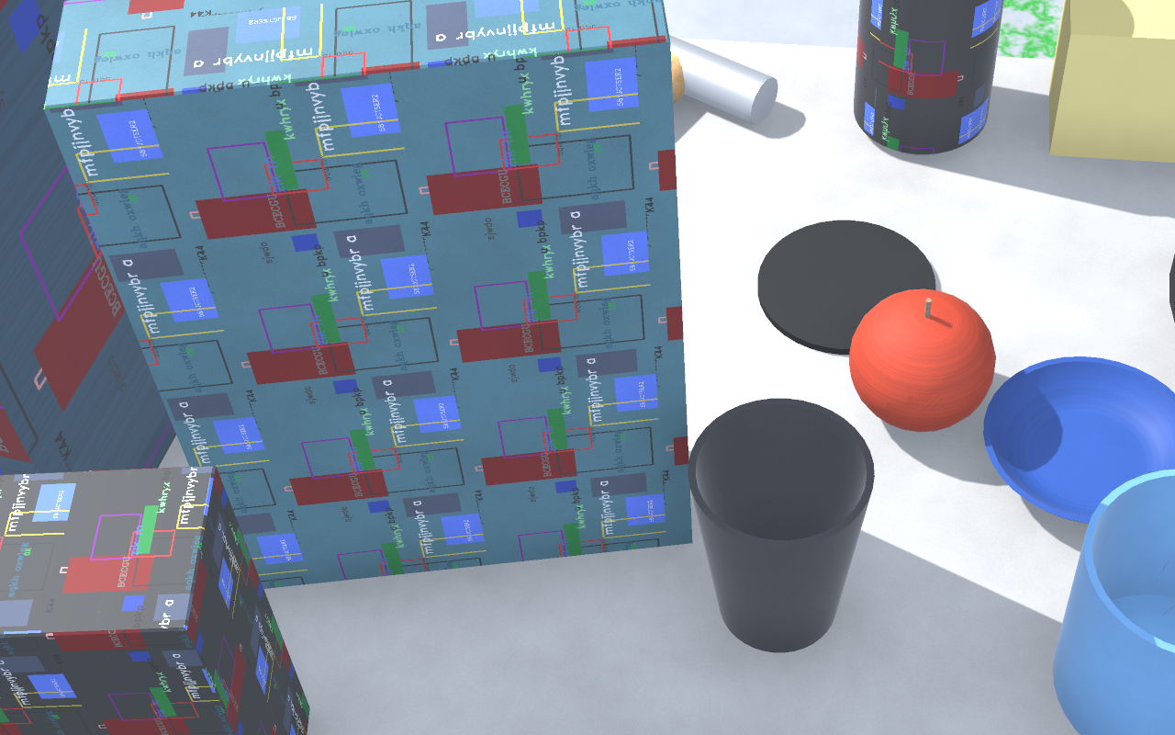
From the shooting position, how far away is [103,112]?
1.813ft

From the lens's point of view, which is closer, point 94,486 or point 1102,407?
point 94,486

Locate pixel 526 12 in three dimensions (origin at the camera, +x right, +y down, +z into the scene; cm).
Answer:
(-2.0, -11.5, 56.3)

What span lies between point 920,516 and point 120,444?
35.7 centimetres

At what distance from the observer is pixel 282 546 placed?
2.424 feet

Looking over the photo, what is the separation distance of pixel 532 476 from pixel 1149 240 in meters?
0.352

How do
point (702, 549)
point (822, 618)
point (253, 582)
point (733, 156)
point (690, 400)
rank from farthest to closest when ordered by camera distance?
point (733, 156), point (690, 400), point (702, 549), point (822, 618), point (253, 582)

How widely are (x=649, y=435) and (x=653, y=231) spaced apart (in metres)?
0.116

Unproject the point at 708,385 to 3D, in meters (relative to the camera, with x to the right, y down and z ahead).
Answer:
(0.057, 0.008, 0.820)

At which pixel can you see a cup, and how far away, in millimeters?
[779, 497], 727 millimeters

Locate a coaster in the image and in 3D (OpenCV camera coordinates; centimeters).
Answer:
(836, 279), at (12.3, -4.3, 85.2)

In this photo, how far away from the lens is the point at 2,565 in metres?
0.572

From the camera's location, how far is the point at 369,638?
2.436 feet

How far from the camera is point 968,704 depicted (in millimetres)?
702

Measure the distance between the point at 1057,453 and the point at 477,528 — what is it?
0.261 m

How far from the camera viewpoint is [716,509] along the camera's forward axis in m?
0.710

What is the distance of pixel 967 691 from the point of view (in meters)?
0.706

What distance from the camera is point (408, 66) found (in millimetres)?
549

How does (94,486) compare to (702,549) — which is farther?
(702,549)
